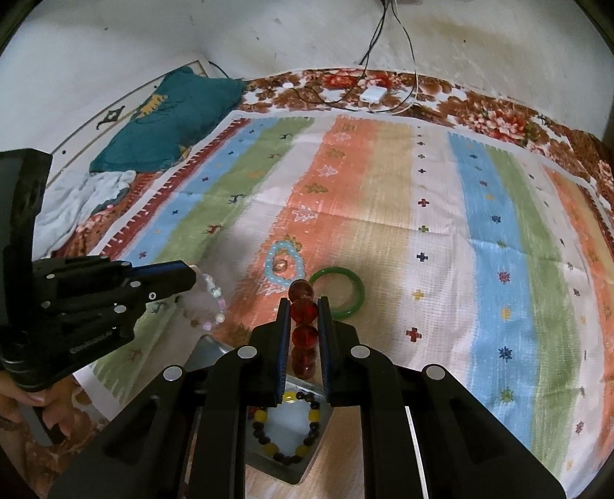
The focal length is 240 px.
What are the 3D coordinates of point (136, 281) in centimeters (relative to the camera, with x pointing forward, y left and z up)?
(11.7, 10.2, -1.9)

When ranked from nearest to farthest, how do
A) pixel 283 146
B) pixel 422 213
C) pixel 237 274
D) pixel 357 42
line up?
pixel 237 274, pixel 422 213, pixel 283 146, pixel 357 42

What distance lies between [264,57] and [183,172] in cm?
75.4

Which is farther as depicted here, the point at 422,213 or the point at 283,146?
the point at 283,146

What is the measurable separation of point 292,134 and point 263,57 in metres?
0.660

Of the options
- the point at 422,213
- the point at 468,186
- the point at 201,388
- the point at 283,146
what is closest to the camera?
the point at 201,388

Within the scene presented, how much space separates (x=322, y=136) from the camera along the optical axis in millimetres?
557

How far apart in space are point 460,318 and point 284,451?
0.249 metres

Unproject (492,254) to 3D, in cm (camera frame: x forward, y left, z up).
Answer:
(29.0, -28.1, -0.7)

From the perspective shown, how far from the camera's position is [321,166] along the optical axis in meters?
0.475

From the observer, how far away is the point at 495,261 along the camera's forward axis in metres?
0.283

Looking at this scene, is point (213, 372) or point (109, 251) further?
point (109, 251)

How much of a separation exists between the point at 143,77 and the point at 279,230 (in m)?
0.993

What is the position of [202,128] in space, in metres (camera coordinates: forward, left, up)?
(0.659, 0.336, 0.386)

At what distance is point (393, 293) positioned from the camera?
28.5 cm

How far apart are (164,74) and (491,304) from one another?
4.322ft

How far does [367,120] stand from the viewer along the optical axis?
59.0 centimetres

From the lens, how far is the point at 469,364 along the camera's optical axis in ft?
0.677

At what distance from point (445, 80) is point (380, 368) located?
1.028 metres

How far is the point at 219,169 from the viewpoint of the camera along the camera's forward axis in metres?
0.527

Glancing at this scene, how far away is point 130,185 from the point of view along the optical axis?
0.551 m

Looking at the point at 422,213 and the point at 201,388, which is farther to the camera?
the point at 422,213

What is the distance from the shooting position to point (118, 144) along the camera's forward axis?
57.0 centimetres
